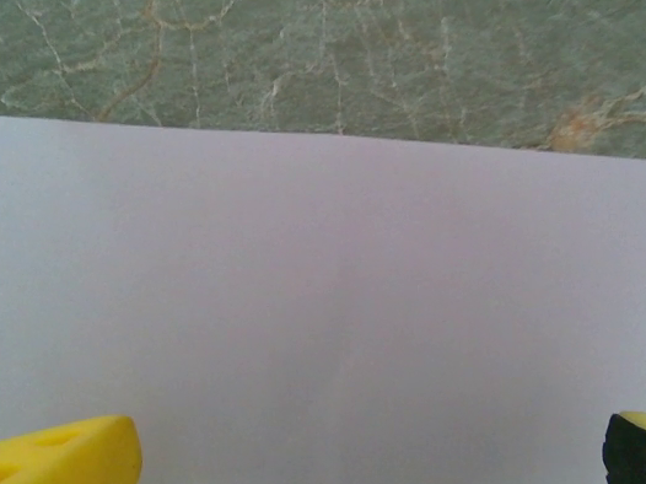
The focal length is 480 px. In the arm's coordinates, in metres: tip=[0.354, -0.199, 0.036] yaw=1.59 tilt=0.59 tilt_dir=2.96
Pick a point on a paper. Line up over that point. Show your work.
Paper: pixel (369, 345)
Spot straight below the gripper: (353, 416)
Gap right in the image ~ 0.004 m
Gap up in the image ~ 0.017 m
Image right, in the arm's axes = (cos(yaw), sin(yaw)) = (cos(1.59), sin(1.59)) = (-0.019, 1.000)
Image up, in the arm's axes = (-sin(yaw), cos(yaw)) = (-1.000, -0.019)
Move = gap right * image right + gap up * image up = 0.004 * (-0.019, 1.000) + 0.017 * (-1.000, -0.019) = (-0.017, 0.004) m
New position = tip + move = (0.354, -0.199) + (-0.017, 0.004) = (0.337, -0.195) m
Length of the move = sqrt((-0.017)**2 + 0.004**2) = 0.017 m
Already lined up (within 0.02 m)? 0.017 < 0.02, so yes
